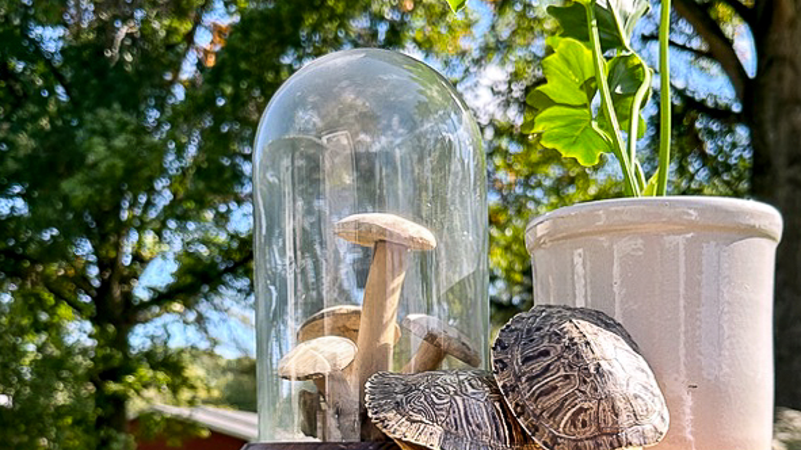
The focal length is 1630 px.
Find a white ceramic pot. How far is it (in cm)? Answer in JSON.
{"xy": [679, 312], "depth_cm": 102.9}
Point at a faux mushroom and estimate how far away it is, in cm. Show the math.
Pixel: (381, 283)
Endpoints: (357, 400), (389, 214)
Size in pixels = sqrt((389 - 357)^2 + (400 - 214)^2) = 189 px
True size: about 12.7 cm
Distance from the camera = focal length * true size / size in pixels = 1630 * 12.7 / 189 = 109.5 cm
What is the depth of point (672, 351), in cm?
102.7
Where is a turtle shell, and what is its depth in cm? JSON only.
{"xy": [453, 420], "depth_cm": 96.2}
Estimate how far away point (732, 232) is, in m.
1.033
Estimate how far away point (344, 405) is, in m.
1.103
